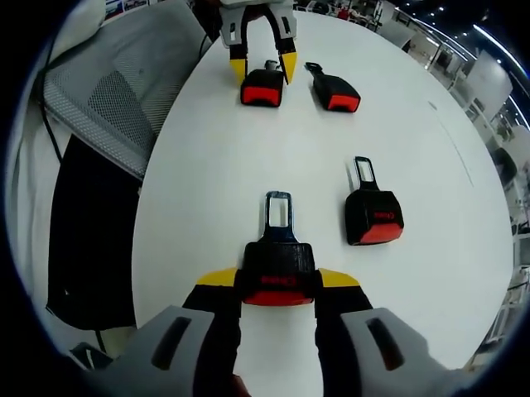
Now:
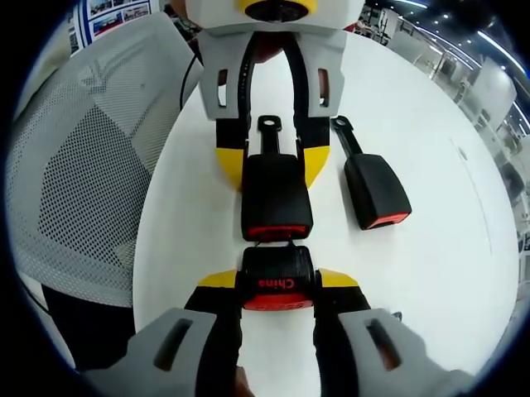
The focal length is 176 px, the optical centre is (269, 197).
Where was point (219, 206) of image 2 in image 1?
[225, 98]
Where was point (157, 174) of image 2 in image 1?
[181, 91]
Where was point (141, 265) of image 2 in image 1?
[162, 132]
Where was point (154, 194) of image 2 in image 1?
[178, 99]
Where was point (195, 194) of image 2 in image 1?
[208, 95]
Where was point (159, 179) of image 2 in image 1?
[182, 92]
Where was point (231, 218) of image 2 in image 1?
[232, 102]
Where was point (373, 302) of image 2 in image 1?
[338, 151]
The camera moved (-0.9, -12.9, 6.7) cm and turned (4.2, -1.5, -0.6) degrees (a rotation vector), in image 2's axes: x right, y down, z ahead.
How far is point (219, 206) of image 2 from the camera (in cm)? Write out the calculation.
Same point in image 1: (225, 98)
Lens distortion: too large to triangulate
Depth by eye ≈ 15.2 cm
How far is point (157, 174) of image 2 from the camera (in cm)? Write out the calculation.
Same point in image 1: (181, 91)
Lens distortion: too large to triangulate
Depth by eye ≈ 16.5 cm
